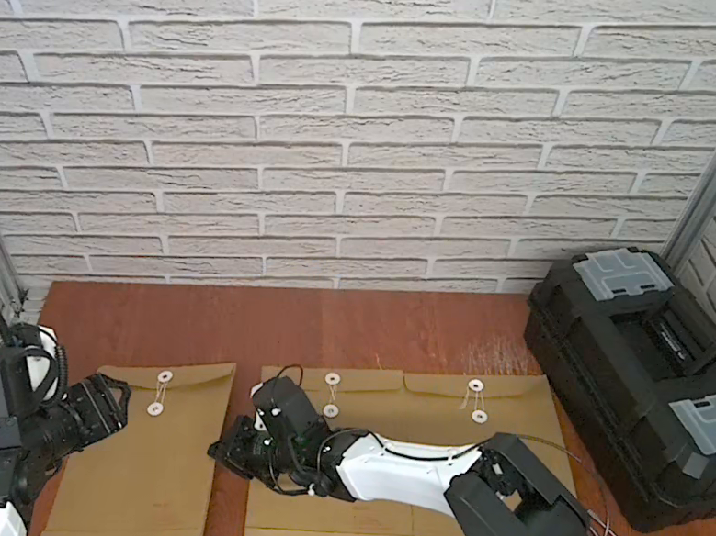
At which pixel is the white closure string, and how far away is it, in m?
(474, 386), 1.096 m
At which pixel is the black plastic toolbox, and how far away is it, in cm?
(624, 351), 93.9 cm
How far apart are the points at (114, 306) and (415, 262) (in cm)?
55.5
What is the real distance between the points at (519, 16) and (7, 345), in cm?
76.4
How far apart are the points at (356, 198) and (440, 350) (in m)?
0.298
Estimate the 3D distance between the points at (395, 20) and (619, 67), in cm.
33.0
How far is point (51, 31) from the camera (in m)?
0.904
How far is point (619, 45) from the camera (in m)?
0.915
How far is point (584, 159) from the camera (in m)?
1.055
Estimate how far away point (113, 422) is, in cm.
71.1
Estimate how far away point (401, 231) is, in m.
1.172
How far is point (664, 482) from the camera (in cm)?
85.1
